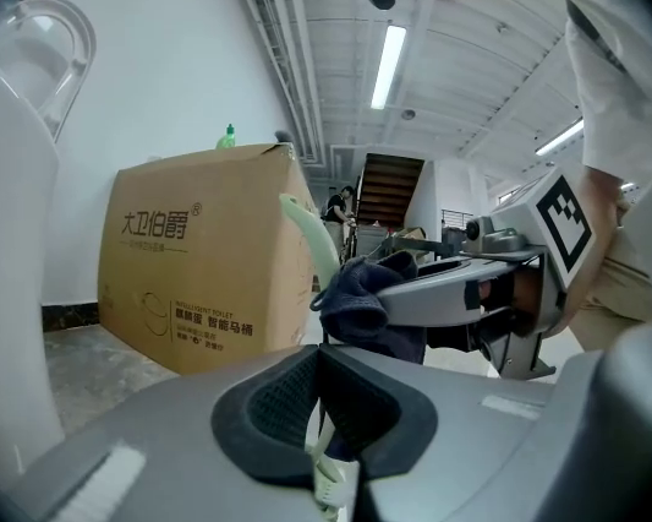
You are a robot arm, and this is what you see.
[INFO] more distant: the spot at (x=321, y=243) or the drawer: no drawer visible
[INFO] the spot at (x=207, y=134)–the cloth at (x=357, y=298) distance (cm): 148.3
